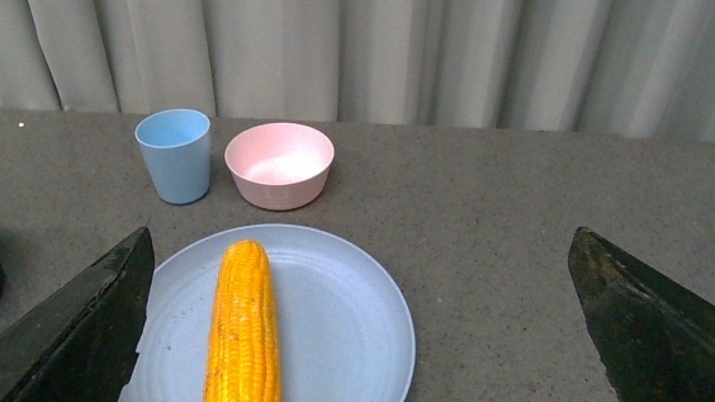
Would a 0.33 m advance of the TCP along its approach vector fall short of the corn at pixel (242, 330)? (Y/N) N.
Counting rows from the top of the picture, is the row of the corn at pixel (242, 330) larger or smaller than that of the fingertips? Larger.
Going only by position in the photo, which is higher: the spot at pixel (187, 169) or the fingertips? The spot at pixel (187, 169).
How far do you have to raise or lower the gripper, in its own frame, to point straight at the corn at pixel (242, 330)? 0.228 m down.
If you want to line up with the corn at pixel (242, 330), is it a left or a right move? Left.
